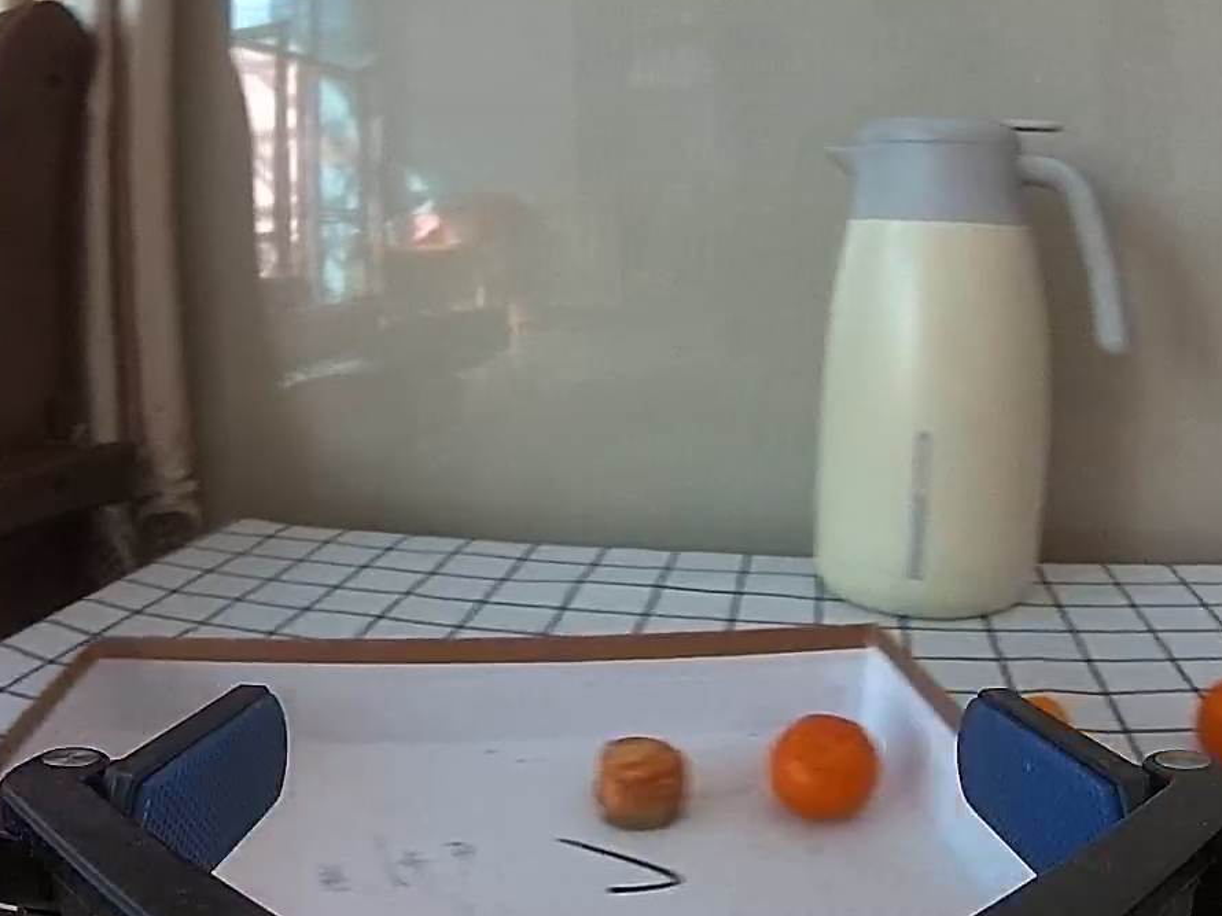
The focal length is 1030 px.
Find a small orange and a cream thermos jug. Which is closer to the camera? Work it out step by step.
Small orange: at (820, 761), depth: about 34.2 cm
Cream thermos jug: at (935, 420), depth: about 52.7 cm
Comparison: 34.2 < 52.7
Closer to the camera: small orange
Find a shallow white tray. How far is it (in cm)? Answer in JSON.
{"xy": [438, 773], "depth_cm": 38.5}
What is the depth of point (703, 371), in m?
0.699
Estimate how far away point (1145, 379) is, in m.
0.634
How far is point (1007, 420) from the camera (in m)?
0.531
